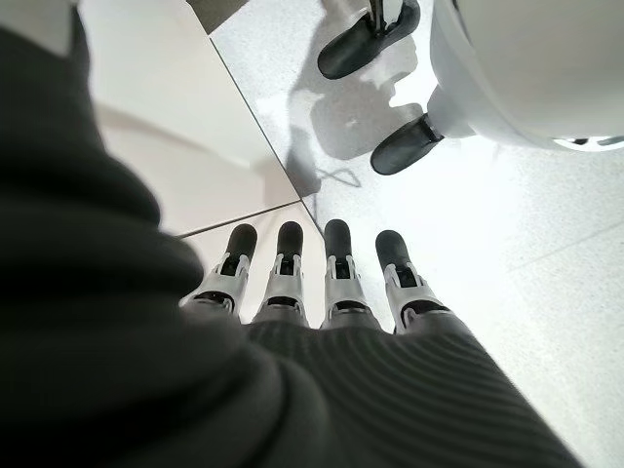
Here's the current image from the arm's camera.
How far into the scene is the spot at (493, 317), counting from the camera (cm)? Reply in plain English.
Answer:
From the viewpoint of this photo, the spot at (493, 317) is 53.6 cm away.
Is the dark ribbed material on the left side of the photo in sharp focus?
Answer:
No, the dark ribbed material on the left appears blurred.
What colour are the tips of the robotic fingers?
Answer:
Black
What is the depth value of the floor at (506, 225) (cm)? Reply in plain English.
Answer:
The picture puts the floor at (506, 225) at a depth of 50.3 cm.
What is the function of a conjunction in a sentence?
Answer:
A conjunction joins words, phrases or clauses together.
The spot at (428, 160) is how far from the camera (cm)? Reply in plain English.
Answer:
The spot at (428, 160) sits 51.8 cm from the camera.
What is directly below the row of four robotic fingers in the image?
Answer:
Dark ribbed material
